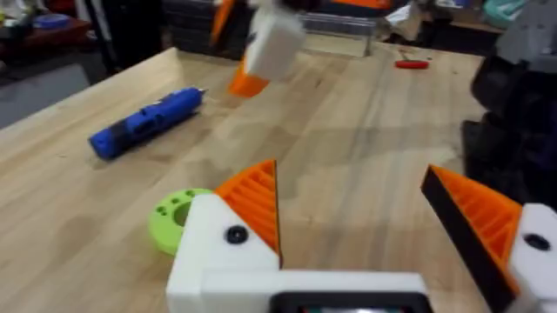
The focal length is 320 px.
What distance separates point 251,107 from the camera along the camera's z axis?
0.597m

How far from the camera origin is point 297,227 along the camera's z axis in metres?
0.370

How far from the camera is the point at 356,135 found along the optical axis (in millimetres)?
526

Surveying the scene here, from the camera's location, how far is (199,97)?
1.827 ft

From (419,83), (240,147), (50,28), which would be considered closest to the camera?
(240,147)

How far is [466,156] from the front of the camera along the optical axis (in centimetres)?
46.9

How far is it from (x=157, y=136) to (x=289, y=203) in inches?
10.06

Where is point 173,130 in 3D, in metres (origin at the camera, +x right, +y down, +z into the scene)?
(-0.171, -0.048, 0.528)

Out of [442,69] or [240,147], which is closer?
[240,147]

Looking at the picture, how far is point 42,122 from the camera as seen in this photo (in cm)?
54.7

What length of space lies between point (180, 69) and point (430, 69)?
58.8cm

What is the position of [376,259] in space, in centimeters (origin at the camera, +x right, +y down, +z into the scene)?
(10.7, 10.6, 33.7)

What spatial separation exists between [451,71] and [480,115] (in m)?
0.207

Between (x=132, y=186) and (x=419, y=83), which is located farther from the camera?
(x=419, y=83)

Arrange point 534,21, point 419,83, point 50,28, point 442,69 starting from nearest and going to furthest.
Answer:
point 534,21, point 419,83, point 442,69, point 50,28

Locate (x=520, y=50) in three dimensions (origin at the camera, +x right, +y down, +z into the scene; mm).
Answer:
(260, -116, 336)

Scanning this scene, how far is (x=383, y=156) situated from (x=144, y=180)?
347 mm

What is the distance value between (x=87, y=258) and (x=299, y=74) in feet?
1.812

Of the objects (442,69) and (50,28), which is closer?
(442,69)

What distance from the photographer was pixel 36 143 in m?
0.495

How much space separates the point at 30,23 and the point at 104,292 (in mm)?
1393

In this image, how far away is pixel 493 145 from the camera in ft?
1.380

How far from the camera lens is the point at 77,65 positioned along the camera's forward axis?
4.660 feet
